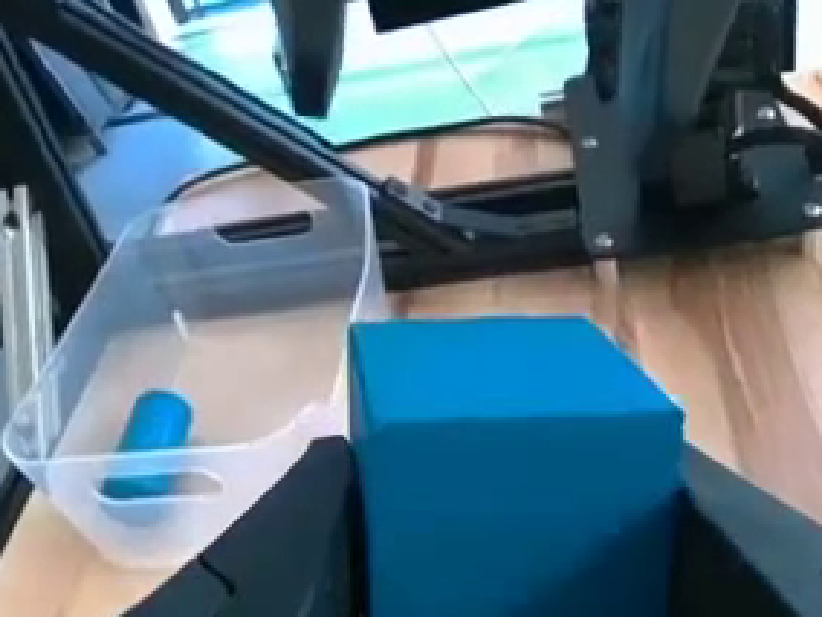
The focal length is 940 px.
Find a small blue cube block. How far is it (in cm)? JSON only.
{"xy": [513, 427], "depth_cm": 8.4}
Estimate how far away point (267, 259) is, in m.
0.537
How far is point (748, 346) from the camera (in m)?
0.448
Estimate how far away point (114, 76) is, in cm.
48.0
